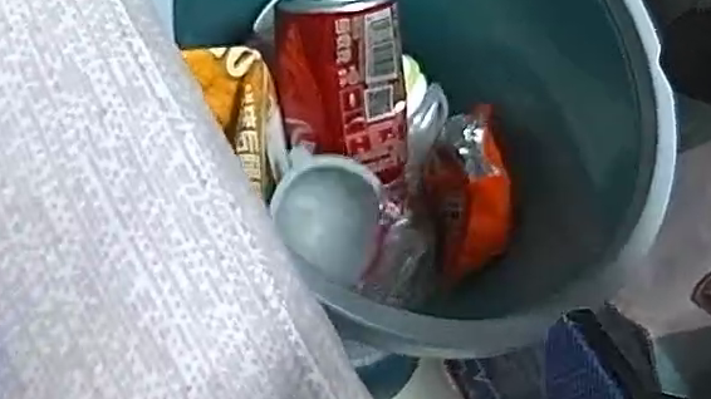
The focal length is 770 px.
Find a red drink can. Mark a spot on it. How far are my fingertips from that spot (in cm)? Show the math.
Where the fingertips would meet: pixel (260, 317), depth ≈ 13.1 cm
Red drink can: pixel (342, 90), depth ≈ 34.9 cm
Ahead = object depth - fingertip depth = 34.9 - 13.1 = 21.8 cm
Right of the fingertips ≈ 3.7 cm
Down from the fingertips ≈ -4.6 cm
Distance = √(ahead² + right² + down²) = √(21.8² + 3.7² + (-4.6)²) = 22.6 cm
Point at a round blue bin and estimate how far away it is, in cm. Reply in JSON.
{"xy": [523, 11], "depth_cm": 38.3}
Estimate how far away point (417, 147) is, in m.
0.406
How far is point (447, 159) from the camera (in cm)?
38.0
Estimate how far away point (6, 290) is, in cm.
15.3
